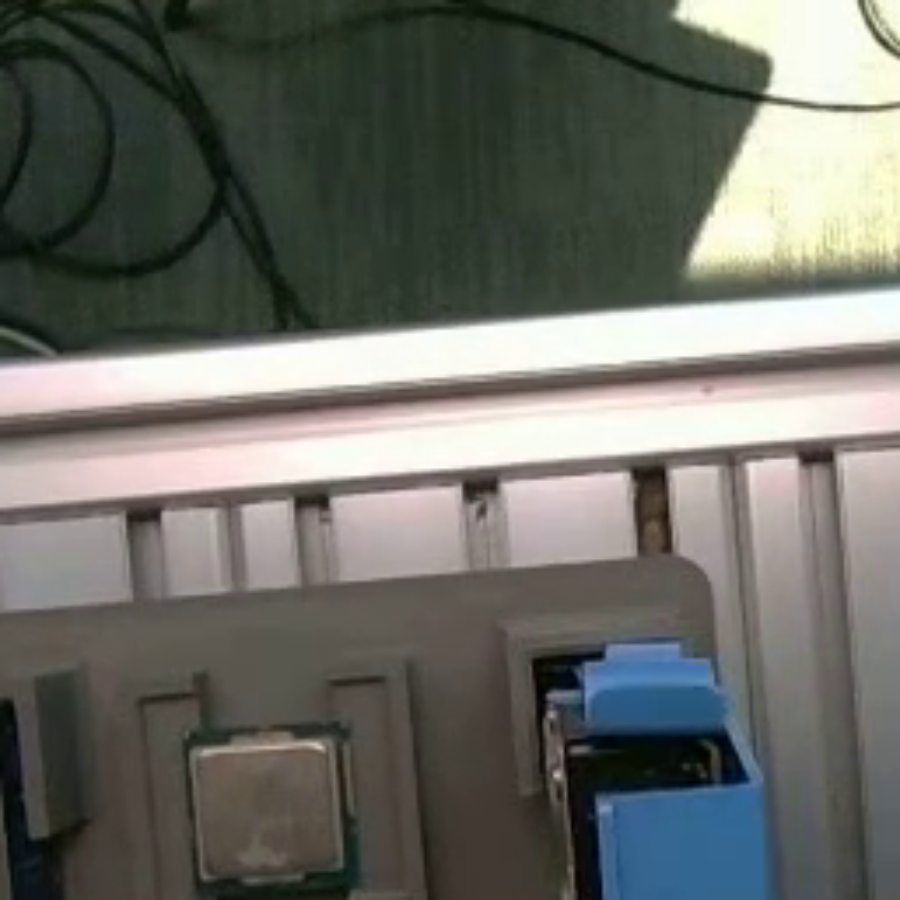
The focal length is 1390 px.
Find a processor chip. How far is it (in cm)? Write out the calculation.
Position in the image: (271, 810)
Opposite edges: (266, 731), (276, 892)
Apparent size = sqrt((276 - 266)**2 + (892 - 731)**2) = 161 px
True size ~ 3.6 cm
Depth = focal length * true size / apparent size = 1390 * 3.6 / 161 = 31.1 cm
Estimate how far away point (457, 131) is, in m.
1.149
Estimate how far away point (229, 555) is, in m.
0.325
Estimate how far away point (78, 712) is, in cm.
31.3
